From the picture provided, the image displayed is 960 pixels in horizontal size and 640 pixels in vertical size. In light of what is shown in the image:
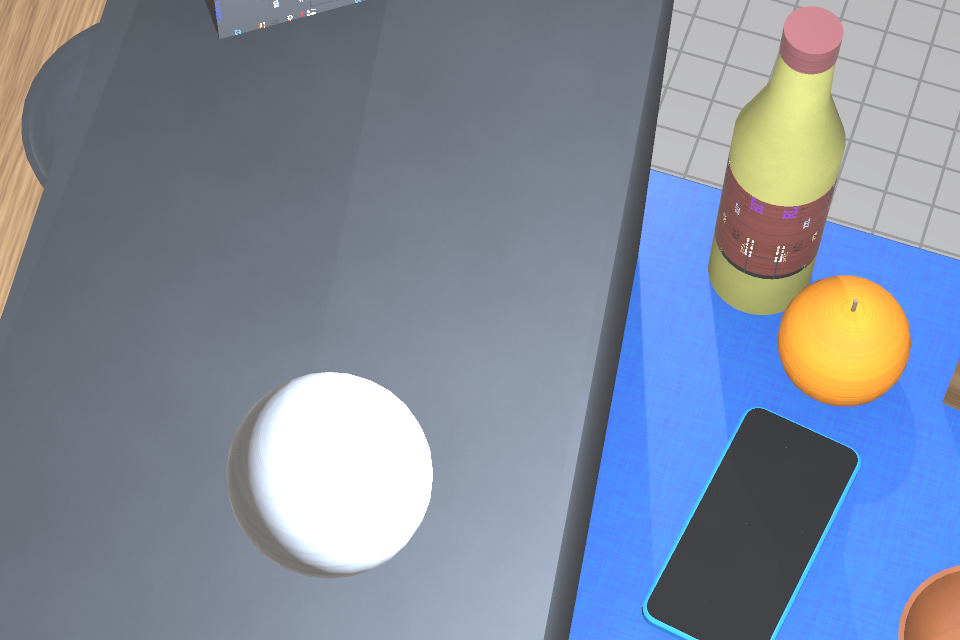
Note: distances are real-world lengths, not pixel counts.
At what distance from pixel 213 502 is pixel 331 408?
84 millimetres

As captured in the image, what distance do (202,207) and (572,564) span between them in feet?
0.862

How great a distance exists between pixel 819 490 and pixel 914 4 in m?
1.408

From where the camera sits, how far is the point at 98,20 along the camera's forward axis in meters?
1.072

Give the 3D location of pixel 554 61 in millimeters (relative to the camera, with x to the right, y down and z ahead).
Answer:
(30, -104, 969)

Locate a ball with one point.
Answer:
(329, 475)

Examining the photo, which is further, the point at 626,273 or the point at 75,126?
the point at 626,273

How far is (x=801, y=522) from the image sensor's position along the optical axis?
1314 millimetres

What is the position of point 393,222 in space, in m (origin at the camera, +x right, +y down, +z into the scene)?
(-0.033, -0.038, 0.929)

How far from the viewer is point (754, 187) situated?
128.6 centimetres

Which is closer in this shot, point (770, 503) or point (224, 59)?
point (224, 59)

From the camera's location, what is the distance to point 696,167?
2518 mm

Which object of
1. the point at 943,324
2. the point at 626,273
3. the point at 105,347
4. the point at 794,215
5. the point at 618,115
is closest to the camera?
the point at 105,347

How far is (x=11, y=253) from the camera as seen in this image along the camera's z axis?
101.0 cm

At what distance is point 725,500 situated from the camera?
51.98 inches

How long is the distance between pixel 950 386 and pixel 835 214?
1160 millimetres

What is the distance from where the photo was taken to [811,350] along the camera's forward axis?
1314 millimetres

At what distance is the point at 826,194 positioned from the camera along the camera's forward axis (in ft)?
4.257
